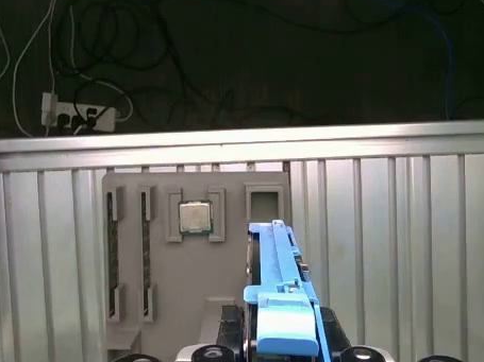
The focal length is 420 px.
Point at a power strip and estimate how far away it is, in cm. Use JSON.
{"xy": [59, 115], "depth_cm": 128.2}
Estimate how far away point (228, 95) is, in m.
1.300
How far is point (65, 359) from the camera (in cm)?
48.0
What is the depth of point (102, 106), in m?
1.292
